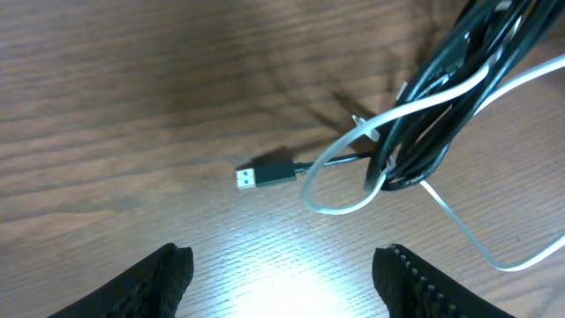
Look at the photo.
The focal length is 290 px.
dist the spot at pixel x=263, y=148 to the spot at pixel x=21, y=186 (m)? Answer: The actual distance between the spot at pixel x=263, y=148 and the spot at pixel x=21, y=186 is close to 0.154 meters.
dist the spot at pixel x=536, y=211 to the spot at pixel x=114, y=136 (m)? Answer: The actual distance between the spot at pixel x=536, y=211 and the spot at pixel x=114, y=136 is close to 0.333 meters.
dist the spot at pixel x=393, y=269 to the spot at pixel x=176, y=200 (m)? Answer: The actual distance between the spot at pixel x=393, y=269 and the spot at pixel x=176, y=200 is close to 0.150 meters.
How far is the spot at pixel x=536, y=211 from me, looking through this camera (m)? Answer: The scene depth at the spot at pixel x=536, y=211 is 0.239 meters.
